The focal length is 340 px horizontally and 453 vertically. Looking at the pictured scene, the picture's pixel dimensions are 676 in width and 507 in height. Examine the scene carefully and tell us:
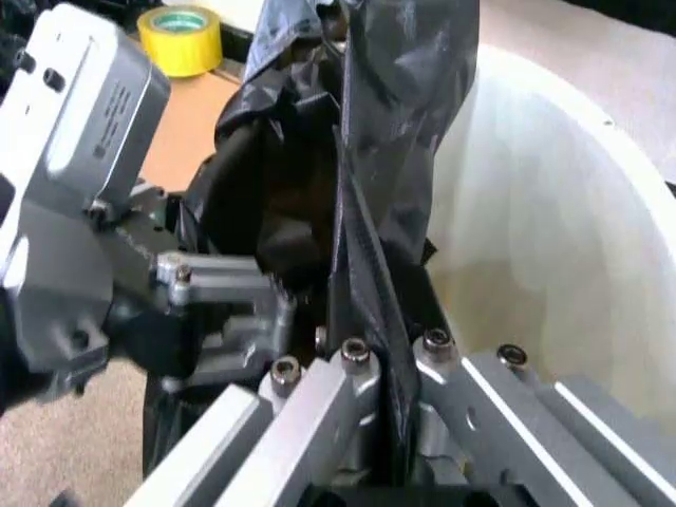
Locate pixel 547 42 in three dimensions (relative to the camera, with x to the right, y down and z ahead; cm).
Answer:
(22.7, -16.9, 36.1)

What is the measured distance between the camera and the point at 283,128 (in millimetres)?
213

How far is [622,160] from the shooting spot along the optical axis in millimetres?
191

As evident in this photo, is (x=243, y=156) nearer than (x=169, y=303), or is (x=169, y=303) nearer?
(x=169, y=303)

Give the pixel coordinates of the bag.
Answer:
(391, 127)

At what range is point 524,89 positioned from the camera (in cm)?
22.0

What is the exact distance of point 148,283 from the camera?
0.128 metres

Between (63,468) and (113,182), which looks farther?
(63,468)

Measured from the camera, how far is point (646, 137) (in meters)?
0.370

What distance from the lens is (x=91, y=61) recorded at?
0.102 m

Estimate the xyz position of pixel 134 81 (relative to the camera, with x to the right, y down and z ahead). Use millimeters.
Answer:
(-65, -43, 112)

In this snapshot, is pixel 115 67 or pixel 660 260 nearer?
pixel 115 67

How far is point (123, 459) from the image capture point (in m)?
0.405

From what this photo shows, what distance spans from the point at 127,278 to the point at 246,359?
57 millimetres

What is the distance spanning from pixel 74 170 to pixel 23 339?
0.041 metres

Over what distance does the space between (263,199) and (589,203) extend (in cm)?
20.3

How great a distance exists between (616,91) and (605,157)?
230mm

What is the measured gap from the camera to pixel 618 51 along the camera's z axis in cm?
33.4
